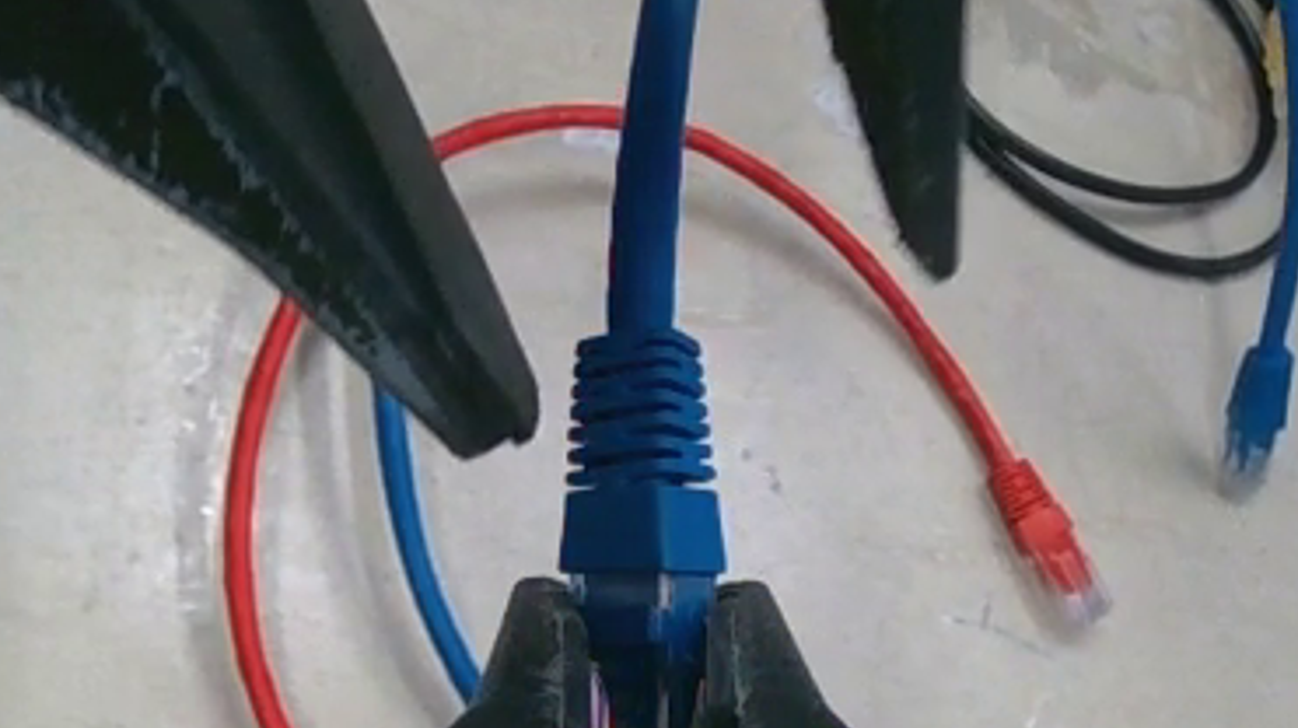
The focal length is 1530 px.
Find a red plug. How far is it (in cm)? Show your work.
Position in the image: (1040, 526)
Edges: (997, 466), (1100, 615)
Size in the image = sqrt((1100 - 997)^2 + (615 - 466)^2) = 181 px
True size: about 4.5 cm
Distance = focal length * true size / size in the image = 1530 * 4.5 / 181 = 38.0 cm
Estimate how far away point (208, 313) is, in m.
0.330
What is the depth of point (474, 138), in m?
0.337
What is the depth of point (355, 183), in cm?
12.3
